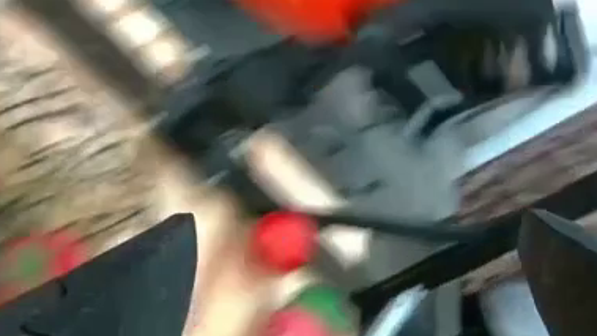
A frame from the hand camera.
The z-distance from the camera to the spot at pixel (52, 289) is 7 cm.
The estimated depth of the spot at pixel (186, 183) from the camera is 65 cm.
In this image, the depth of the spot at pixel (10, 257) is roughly 38 cm.
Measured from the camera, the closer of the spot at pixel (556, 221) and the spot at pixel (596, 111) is the spot at pixel (556, 221).
